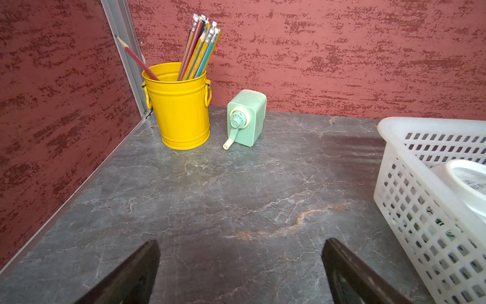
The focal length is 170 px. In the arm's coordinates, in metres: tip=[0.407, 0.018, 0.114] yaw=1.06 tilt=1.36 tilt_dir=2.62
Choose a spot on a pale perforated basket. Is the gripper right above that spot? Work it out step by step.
Pale perforated basket: at (439, 231)
Going straight down, the gripper lands at: (235, 299)
Offset right in the image ~ 0.171 m
Offset up in the image ~ 0.030 m
Image right, in the arm's axes = (cos(yaw), sin(yaw)) = (cos(1.06), sin(1.06)) = (0.489, 0.872)
Image up, in the arm's axes = (-sin(yaw), cos(yaw)) = (-0.872, 0.489)
Move = offset right * image right + offset up * image up = 0.171 * (0.489, 0.872) + 0.030 * (-0.872, 0.489) = (0.057, 0.164) m
Goal = tip + move = (0.407, 0.018) + (0.057, 0.164) = (0.464, 0.182) m
Length of the move = sqrt(0.057**2 + 0.164**2) = 0.174 m
Lined up (within 0.02 m)? 0.174 >= 0.02, so no
